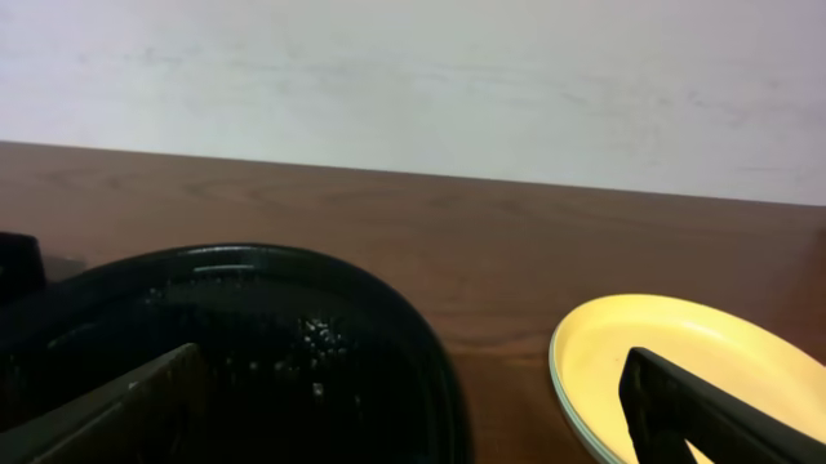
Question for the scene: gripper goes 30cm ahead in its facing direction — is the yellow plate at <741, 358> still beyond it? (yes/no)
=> no
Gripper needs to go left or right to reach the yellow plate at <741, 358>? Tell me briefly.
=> The answer is right.
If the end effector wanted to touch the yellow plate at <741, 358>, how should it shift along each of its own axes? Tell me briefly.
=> Go 25.2cm right, 15.0cm down and 17.7cm forward.
